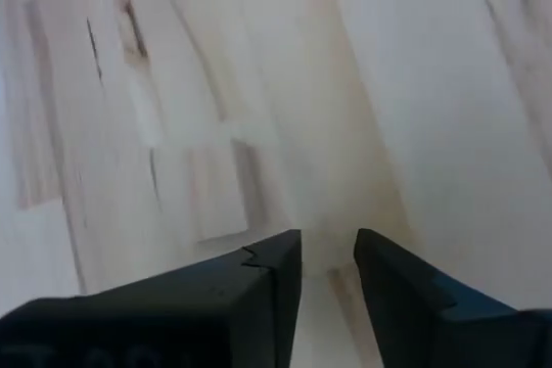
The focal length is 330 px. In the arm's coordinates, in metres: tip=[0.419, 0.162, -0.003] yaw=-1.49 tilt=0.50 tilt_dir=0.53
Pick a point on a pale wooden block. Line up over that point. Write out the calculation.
Pale wooden block: at (217, 200)
Where the gripper would land: (330, 244)
Offset right in the image ≈ -0.042 m
Offset up in the image ≈ 0.015 m
Image right, in the arm's axes = (cos(yaw), sin(yaw)) = (cos(-1.49), sin(-1.49)) = (0.081, -0.997)
Image up, in the arm's axes = (-sin(yaw), cos(yaw)) = (0.997, 0.081)
Move = offset right × image right + offset up × image up = -0.042 × (0.081, -0.997) + 0.015 × (0.997, 0.081) = (0.012, 0.043) m
Target = tip + move = (0.419, 0.162) + (0.012, 0.043) = (0.431, 0.205) m
Distance to move = √(0.012² + 0.043²) = 0.045 m
Lined up to begin with (within 0.02 m)? 0.045 ≥ 0.02, so no
